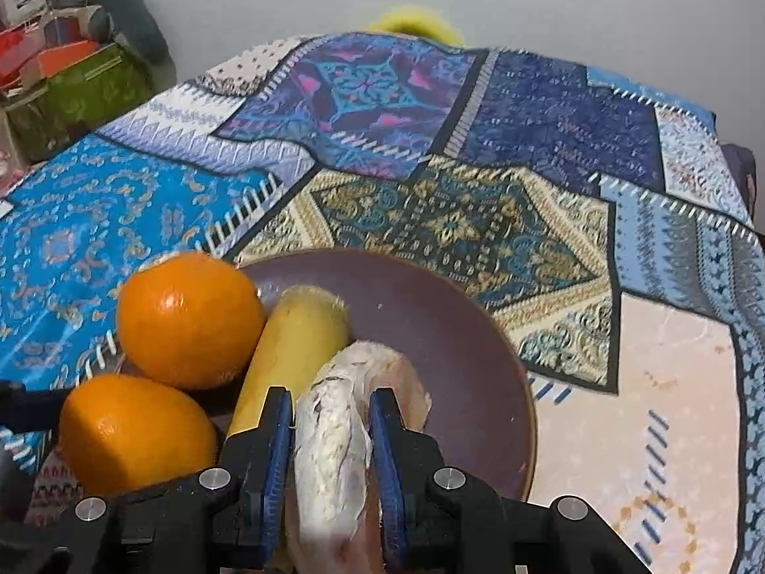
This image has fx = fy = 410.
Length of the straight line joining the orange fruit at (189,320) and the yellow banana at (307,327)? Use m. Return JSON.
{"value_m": 0.047}
